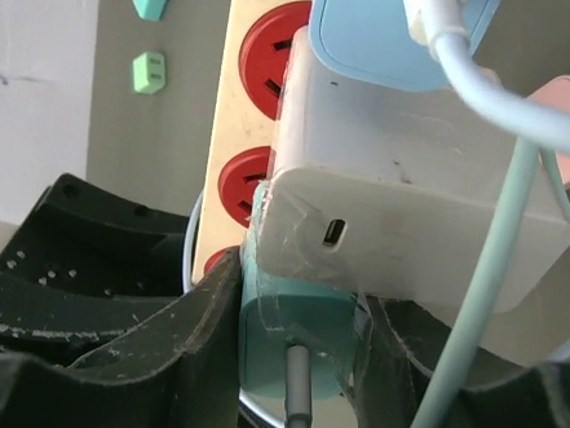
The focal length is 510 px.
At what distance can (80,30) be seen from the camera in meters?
0.86

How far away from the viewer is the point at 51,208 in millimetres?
225

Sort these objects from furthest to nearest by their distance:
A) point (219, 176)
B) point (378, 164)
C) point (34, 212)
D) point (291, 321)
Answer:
point (34, 212) > point (219, 176) > point (291, 321) > point (378, 164)

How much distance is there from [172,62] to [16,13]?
38.5 centimetres

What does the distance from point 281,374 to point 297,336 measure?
0.01 metres

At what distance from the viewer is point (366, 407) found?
11.3 cm

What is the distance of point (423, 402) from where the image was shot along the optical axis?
0.06 m

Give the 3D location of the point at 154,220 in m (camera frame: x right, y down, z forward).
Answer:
(-0.059, 0.003, 0.235)

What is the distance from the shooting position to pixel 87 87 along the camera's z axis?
0.89 meters

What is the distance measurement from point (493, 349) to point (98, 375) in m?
0.26

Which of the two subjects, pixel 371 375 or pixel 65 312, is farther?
pixel 65 312

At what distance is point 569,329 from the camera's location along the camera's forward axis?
24.5cm

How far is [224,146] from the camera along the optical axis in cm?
15.6

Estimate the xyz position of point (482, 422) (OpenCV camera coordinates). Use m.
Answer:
(0.019, 0.020, 0.047)

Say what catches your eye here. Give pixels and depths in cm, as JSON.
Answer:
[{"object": "teal plug", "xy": [296, 332], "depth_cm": 11.6}, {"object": "white charger", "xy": [419, 202], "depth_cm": 9.1}, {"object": "blue charger", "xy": [385, 26], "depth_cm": 9.5}]

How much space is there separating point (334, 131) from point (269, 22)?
0.05 m

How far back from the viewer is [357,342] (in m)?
0.12

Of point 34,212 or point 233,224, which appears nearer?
point 233,224
